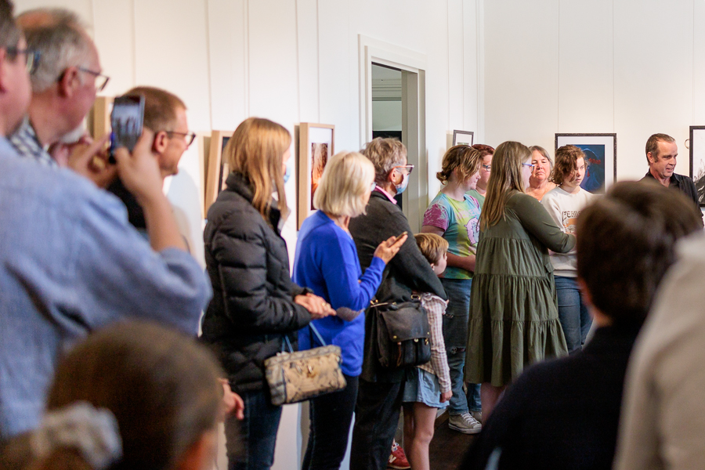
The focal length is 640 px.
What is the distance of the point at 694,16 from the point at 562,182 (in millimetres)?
3314

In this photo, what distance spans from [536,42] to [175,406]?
705 centimetres

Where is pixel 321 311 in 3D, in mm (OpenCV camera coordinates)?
(-121, 300, 2518)

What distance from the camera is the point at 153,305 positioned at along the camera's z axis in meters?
1.11

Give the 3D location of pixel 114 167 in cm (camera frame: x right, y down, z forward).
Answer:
(-54, -15, 147)

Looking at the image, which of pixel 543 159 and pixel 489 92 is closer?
pixel 543 159

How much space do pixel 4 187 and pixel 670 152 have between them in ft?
17.8

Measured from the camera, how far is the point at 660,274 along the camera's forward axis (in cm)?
124

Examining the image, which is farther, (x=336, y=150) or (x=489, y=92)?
(x=489, y=92)

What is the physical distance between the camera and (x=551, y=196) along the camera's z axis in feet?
15.0

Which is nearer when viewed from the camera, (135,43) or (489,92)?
(135,43)

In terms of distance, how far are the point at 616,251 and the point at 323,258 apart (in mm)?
1683

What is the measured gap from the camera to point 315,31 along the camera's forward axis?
13.0 feet

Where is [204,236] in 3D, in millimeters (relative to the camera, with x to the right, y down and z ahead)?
(-562, 4, 2443)

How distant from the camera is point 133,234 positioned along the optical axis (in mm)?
1094

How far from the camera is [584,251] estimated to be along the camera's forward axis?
1304 millimetres

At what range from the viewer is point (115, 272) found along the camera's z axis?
3.47 feet

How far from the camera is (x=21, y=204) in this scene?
100 cm

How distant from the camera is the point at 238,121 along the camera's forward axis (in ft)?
10.7

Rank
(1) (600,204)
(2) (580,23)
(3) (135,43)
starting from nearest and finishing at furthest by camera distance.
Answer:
1. (1) (600,204)
2. (3) (135,43)
3. (2) (580,23)

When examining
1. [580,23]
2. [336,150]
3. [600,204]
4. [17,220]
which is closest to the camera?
[17,220]

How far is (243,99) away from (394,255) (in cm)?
113

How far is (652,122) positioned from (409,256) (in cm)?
474
